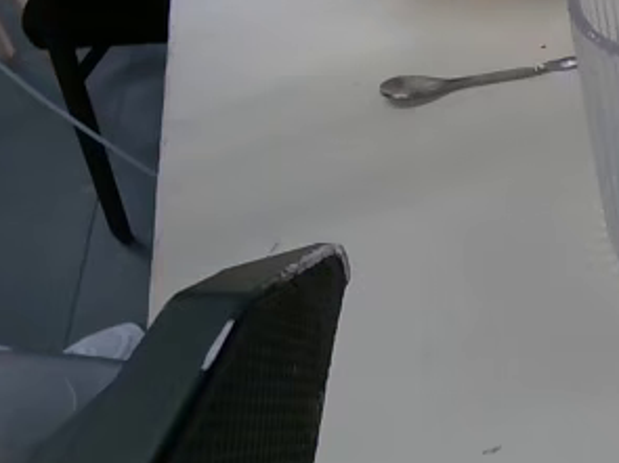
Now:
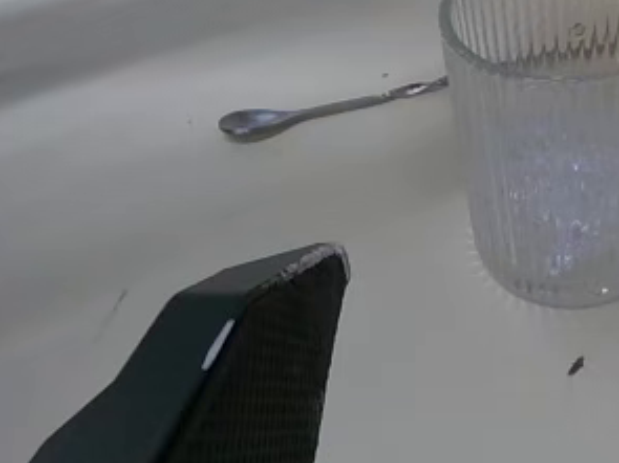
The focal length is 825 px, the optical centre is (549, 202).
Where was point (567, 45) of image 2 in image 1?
out of view
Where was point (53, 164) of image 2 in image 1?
[234, 119]
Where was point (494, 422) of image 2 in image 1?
[602, 413]
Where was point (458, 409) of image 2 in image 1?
[568, 395]
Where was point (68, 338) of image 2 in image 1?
hidden
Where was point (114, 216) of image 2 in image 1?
[278, 172]
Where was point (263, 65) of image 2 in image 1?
[428, 34]
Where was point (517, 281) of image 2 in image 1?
out of view
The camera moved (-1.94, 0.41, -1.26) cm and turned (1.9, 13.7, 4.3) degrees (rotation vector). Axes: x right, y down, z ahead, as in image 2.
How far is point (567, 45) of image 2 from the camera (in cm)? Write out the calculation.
In image 1: out of view, so can't triangulate
Depth ≈ 25.7 cm
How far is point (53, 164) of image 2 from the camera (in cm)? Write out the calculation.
In image 1: (234, 119)
Lens distortion: too large to triangulate
Depth ≈ 31.9 cm
